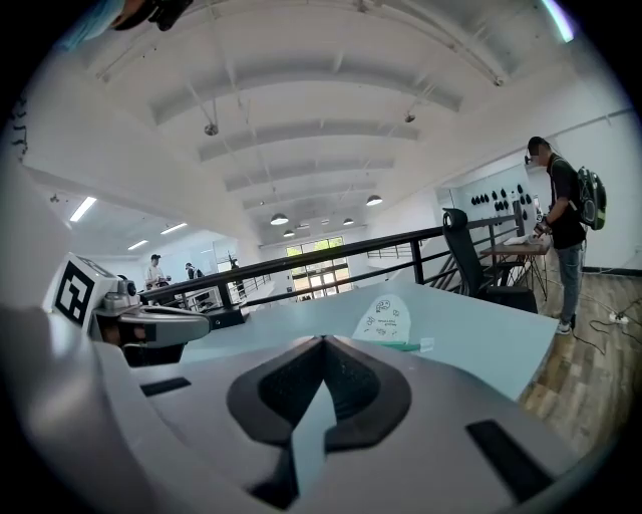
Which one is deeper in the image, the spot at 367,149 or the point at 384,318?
The spot at 367,149

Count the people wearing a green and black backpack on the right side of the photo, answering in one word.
One

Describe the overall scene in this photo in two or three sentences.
A wide fisheye view shows a bright, white room with a high, beamed ceiling and hanging lamps. In the foreground, a gripper is over a pale green tabletop beside a black railing. People are visible in the room, including one standing on a wooden floor at the right.

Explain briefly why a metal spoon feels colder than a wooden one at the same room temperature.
Metal conducts heat away from your hand faster than wood does.

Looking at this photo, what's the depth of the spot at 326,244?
21.0 ft

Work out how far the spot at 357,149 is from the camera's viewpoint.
12.5 ft

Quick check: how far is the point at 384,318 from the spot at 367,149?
16.6 ft

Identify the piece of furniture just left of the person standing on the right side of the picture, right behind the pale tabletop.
It is a black office chair with a tall back.

